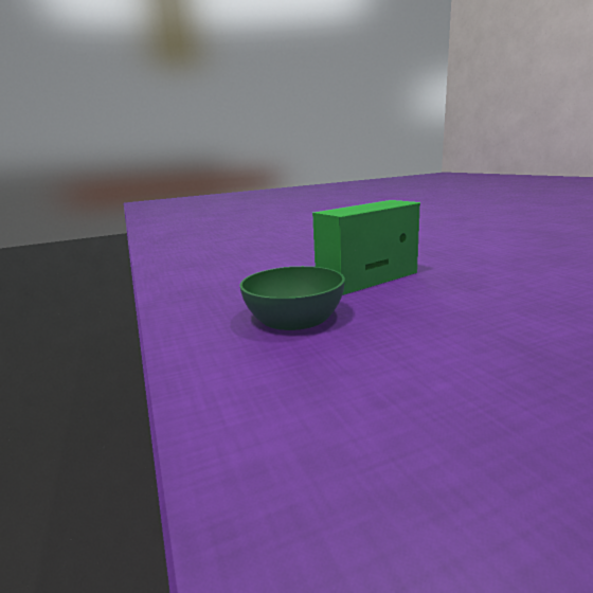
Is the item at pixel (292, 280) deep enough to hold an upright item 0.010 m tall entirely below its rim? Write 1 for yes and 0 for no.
1
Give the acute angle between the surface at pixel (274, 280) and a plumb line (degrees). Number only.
14
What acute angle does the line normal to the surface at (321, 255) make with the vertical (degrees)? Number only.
90
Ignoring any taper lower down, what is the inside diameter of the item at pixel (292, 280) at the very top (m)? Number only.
0.066
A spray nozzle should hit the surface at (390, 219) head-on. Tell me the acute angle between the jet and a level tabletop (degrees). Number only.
0
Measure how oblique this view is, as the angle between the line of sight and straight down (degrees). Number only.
70
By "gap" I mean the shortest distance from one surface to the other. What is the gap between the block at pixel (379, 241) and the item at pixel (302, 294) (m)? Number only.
0.015
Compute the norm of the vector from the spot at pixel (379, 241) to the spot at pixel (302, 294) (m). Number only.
0.075
